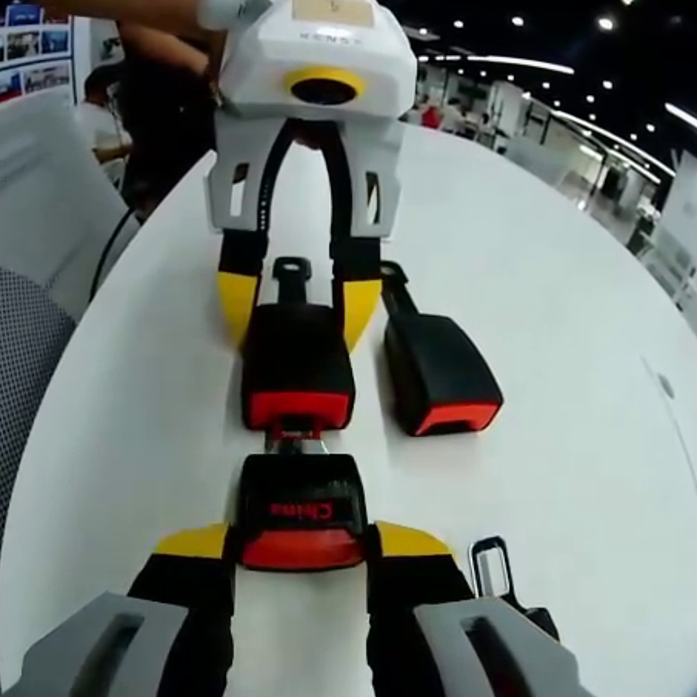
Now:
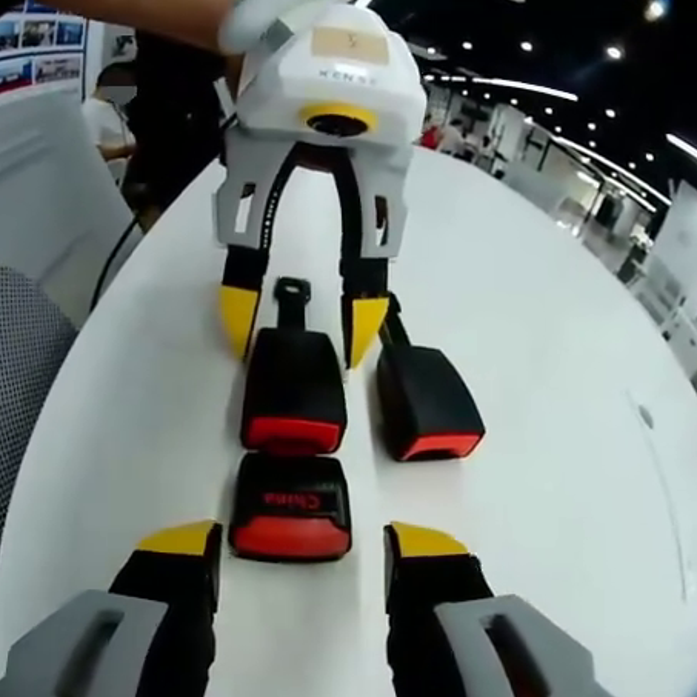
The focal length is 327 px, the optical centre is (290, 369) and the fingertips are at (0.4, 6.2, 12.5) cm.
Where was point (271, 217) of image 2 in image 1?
[267, 198]
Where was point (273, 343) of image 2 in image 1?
[274, 317]
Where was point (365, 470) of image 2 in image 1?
[376, 444]
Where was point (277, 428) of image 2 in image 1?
[282, 403]
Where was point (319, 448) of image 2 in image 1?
[328, 423]
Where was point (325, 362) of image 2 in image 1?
[330, 332]
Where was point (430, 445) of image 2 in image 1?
[444, 417]
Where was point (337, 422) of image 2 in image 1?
[346, 392]
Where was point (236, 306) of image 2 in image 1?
[235, 293]
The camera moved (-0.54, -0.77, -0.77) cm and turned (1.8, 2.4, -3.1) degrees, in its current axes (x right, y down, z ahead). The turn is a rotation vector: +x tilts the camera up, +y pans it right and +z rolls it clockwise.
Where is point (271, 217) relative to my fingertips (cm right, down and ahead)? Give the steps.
In image 1: (267, 198)
Lens distortion: too large to triangulate
Estimated depth: about 16.0 cm
Right of the camera: about -1.0 cm
Down from the camera: about -8.0 cm
Offset = (right, down, depth) - fingertips = (-1.0, -8.0, 16.0) - (0.4, 6.2, 12.5) = (-1.4, -14.2, 3.5) cm
Between the fingers? no
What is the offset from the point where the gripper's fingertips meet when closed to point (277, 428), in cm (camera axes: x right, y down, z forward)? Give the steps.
In image 1: (282, 403)
Lens distortion: small
Corrected for the turn = (282, 403) rotated by (-1.8, -2.4, 3.1) degrees = (266, 413)
Parallax in y = 413 - 428 = -15 px
Pixels from centre = 413 - 369 = 44 px
Depth = (focal length * move down - pixels from centre * move ahead) / parallax = (327 * (-0.77) - 44 * (-0.77)) / (-15) = (-251.79 - (-33.88)) / (-15) = -217.91 / (-15) = 14.5 cm
Right of the camera = (x - centre x) * depth / focal length = (277 - 290) * 14.5 / 327 = -0.6 cm
Down from the camera = (y - centre y) * depth / focal length = (428 - 369) * 14.5 / 327 = 2.6 cm
Offset = (right, down, depth) - fingertips = (-0.6, 2.6, 14.5) - (0.4, 6.2, 12.5) = (-1.0, -3.6, 2.0) cm
Between the fingers? no
